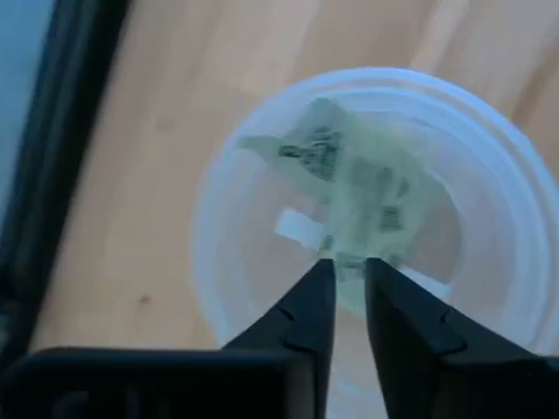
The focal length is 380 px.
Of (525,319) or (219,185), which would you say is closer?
(525,319)

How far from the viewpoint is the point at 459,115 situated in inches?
5.55

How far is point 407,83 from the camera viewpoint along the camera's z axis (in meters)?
0.149

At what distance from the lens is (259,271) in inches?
7.00

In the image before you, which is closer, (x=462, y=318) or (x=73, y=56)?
(x=462, y=318)

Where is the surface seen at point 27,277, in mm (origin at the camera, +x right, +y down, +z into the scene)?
(-146, 40, 227)

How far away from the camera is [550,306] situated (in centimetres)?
13.2

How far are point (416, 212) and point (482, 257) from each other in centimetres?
3.1

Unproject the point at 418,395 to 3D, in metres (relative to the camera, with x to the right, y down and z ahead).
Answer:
(0.024, 0.032, 0.063)

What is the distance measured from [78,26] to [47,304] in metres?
0.162

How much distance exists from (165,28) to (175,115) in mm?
45

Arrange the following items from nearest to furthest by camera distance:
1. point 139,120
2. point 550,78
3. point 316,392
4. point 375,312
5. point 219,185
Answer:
1. point 316,392
2. point 375,312
3. point 550,78
4. point 219,185
5. point 139,120

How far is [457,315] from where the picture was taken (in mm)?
69

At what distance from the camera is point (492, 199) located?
138 mm

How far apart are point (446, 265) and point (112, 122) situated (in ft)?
0.608

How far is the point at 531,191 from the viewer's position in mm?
132

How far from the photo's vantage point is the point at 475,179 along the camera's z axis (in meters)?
0.140

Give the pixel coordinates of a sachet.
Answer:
(365, 199)
